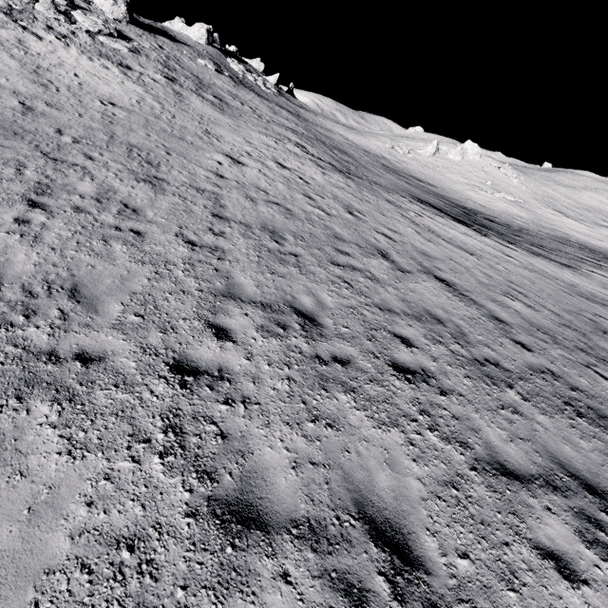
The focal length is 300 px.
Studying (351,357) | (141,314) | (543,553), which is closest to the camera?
(543,553)

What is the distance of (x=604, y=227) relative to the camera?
44094mm

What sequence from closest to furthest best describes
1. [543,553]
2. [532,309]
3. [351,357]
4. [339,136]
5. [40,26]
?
[543,553], [351,357], [532,309], [40,26], [339,136]

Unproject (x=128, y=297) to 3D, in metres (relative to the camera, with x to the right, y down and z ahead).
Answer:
(-3.23, -0.11, 5.61)

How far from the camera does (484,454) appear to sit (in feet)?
16.5

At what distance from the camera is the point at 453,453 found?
4867mm

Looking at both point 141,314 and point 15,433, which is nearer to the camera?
point 15,433

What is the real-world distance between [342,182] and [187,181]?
1034cm

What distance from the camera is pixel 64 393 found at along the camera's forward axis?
12.8ft

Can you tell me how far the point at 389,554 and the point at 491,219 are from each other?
32651 millimetres

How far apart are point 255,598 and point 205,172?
13.1 meters

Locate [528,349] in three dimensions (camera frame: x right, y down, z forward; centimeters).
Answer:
(625, 126, 846)

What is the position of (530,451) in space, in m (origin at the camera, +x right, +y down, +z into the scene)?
(4.00, 2.61, 5.37)

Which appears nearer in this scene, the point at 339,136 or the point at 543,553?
the point at 543,553

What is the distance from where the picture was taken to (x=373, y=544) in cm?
351

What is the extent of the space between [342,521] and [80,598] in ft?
8.46

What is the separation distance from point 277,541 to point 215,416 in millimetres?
1677

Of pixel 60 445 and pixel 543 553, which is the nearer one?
pixel 60 445

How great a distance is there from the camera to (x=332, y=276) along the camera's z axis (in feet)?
28.0

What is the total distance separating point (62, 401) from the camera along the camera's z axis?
383 cm

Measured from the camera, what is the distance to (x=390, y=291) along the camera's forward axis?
349 inches

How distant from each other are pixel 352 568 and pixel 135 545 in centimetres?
224

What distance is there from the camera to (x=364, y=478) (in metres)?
4.12
